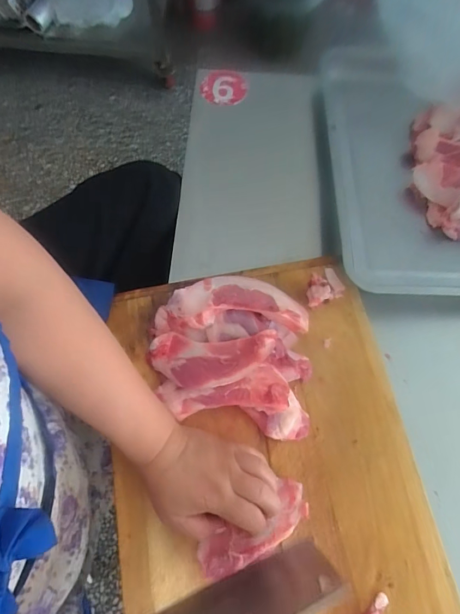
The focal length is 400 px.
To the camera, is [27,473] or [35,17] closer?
[27,473]

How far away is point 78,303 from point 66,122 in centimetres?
110.8

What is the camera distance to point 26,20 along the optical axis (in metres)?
1.134

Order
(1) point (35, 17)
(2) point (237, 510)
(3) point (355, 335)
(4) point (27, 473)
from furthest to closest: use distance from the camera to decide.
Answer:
1. (1) point (35, 17)
2. (3) point (355, 335)
3. (2) point (237, 510)
4. (4) point (27, 473)

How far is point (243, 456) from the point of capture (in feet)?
1.341

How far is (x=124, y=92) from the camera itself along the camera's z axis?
127.0 cm

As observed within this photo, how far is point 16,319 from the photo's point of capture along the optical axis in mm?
296

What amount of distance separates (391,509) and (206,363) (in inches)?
9.79

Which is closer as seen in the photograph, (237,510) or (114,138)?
(237,510)

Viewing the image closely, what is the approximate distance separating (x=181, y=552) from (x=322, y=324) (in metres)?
0.294

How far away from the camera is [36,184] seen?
3.795 ft

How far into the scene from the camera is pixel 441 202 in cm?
57.7

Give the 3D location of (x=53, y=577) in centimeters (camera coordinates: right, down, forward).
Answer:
(-16.3, 25.0, 36.9)

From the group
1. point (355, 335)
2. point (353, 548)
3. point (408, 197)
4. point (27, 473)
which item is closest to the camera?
point (27, 473)

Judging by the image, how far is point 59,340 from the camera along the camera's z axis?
31.4 centimetres

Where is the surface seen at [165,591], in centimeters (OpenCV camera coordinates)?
(-6.4, 28.1, 39.3)

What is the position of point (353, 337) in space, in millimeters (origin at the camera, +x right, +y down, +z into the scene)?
(150, 38, 485)

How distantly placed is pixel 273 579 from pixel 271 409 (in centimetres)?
15.5

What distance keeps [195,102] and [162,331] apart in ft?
1.308

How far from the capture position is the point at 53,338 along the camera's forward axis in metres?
0.311

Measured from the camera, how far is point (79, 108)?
1.223 m

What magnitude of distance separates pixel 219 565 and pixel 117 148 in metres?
1.127

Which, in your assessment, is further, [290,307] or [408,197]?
[408,197]
